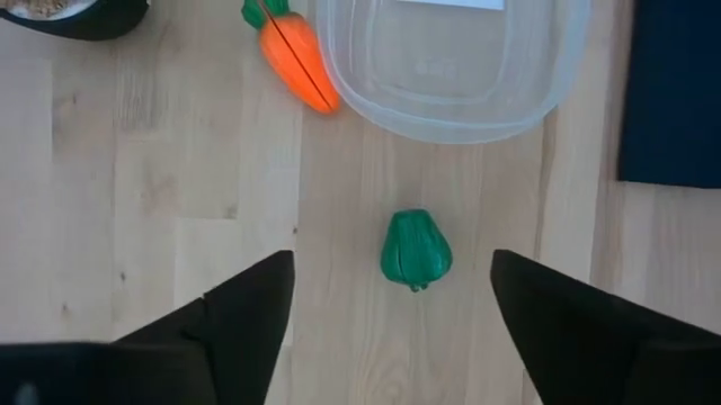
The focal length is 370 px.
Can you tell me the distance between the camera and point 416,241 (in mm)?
254

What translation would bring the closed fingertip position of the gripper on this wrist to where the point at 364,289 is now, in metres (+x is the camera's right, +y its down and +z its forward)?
(-0.009, 0.046, 0.176)

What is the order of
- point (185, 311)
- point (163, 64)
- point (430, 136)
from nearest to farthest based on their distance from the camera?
point (185, 311) < point (430, 136) < point (163, 64)

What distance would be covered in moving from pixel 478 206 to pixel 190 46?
0.824 ft

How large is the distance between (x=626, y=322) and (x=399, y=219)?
0.652ft

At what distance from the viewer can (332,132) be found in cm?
27.9

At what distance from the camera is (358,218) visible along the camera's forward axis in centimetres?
28.2

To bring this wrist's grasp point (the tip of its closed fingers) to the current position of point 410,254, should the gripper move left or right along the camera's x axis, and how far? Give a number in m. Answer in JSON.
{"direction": "right", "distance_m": 0.023}

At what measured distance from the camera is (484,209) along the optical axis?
0.285 metres

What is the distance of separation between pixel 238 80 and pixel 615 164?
11.87 inches

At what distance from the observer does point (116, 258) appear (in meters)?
0.279

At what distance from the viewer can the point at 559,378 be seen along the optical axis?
0.254 feet

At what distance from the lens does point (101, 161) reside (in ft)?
0.903

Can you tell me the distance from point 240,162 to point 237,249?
6.7 cm

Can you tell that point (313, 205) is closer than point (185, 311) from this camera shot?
No

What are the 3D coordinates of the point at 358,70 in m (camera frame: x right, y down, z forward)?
(-0.004, -0.103, 0.276)

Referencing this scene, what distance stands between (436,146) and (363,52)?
0.298 feet

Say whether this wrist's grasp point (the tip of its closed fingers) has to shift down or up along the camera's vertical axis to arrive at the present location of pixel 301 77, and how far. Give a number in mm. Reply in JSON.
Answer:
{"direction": "up", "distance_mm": 106}

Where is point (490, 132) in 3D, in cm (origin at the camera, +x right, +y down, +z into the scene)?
(8.7, -5.1, 24.8)

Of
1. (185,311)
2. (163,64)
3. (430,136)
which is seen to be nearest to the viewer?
(185,311)

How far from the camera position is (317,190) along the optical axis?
0.281 m

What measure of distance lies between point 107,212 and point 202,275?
0.284 feet

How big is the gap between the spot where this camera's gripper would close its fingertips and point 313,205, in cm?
17.9

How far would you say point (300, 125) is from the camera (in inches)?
10.95

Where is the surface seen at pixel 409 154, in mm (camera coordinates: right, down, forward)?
(35, -40, 281)

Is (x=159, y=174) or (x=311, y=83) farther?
(x=159, y=174)

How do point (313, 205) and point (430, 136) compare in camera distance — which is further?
point (313, 205)
